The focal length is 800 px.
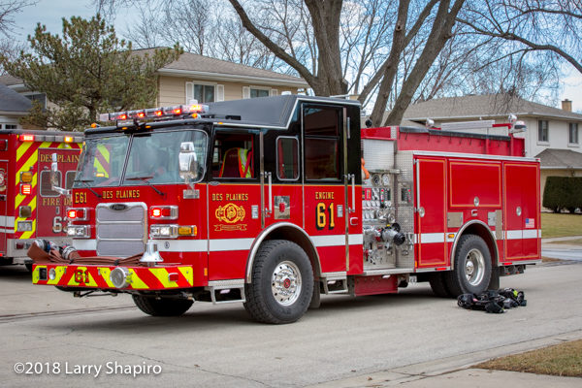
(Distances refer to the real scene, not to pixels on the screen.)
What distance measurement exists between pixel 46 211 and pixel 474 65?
14221 mm

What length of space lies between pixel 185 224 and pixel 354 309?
12.5ft

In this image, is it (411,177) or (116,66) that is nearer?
(411,177)

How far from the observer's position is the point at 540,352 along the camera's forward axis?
8.04m

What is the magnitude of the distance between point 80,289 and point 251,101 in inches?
134

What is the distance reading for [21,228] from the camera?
1580 centimetres

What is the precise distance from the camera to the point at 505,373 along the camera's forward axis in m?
7.16

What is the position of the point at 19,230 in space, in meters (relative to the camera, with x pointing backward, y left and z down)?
(-15.78, 5.33, 0.72)

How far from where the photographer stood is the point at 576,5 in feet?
73.7

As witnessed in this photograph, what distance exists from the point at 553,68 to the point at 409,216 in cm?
1470

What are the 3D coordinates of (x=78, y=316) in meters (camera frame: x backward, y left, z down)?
(-11.99, 3.18, 1.83)

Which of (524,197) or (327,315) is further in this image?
(524,197)

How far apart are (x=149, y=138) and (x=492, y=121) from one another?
23.4 ft

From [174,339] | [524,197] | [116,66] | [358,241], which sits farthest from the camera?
[116,66]

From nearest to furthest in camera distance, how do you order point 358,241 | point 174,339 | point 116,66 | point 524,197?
point 174,339 → point 358,241 → point 524,197 → point 116,66

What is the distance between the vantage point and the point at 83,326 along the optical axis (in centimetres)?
1066

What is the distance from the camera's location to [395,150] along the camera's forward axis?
12.8m

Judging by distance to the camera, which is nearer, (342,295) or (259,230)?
(259,230)

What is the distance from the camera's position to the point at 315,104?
11109mm

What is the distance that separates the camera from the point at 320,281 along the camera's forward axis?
11242 millimetres

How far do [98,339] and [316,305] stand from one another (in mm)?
3314

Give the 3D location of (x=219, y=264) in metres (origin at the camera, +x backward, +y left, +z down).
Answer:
(-9.77, 0.87, 0.86)

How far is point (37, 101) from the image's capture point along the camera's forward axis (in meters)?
24.4
